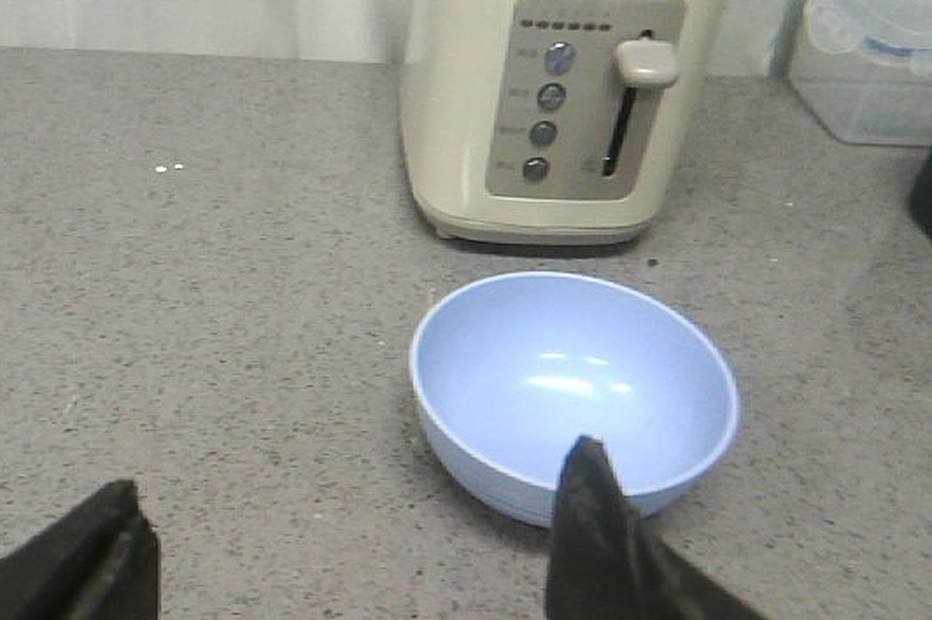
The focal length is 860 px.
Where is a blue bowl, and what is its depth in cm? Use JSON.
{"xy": [529, 359], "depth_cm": 41.1}
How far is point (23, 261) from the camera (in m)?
0.483
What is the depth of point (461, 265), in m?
0.500
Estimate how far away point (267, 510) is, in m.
0.363
